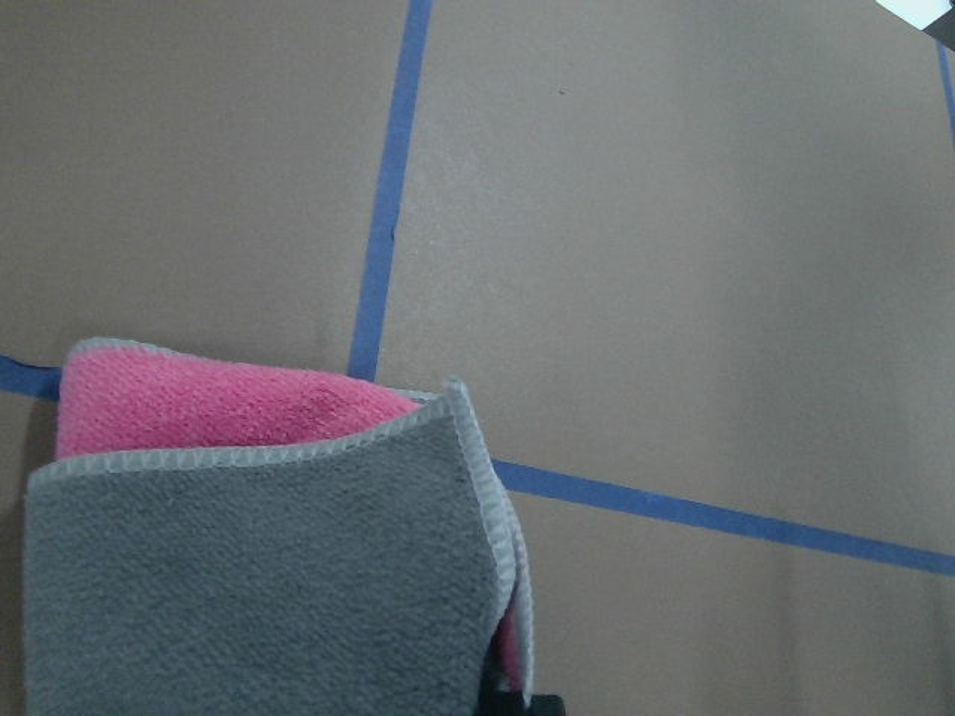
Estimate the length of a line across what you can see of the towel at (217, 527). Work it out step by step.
Real size ≈ 12.5 cm
Endpoints: (27, 527), (518, 527)
Apparent size = 518 - 27 = 491 px
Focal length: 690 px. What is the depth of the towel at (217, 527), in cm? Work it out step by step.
Depth = focal length · real size / apparent size = 690 · 12.5 / 491 = 17.6 cm
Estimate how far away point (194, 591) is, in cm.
17.1
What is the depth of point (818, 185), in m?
0.401
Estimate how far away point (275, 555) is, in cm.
17.5
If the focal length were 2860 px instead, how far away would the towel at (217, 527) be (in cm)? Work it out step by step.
Depth = focal length · real size / apparent size = 2860 · 12.5 / 491 = 72.8 cm
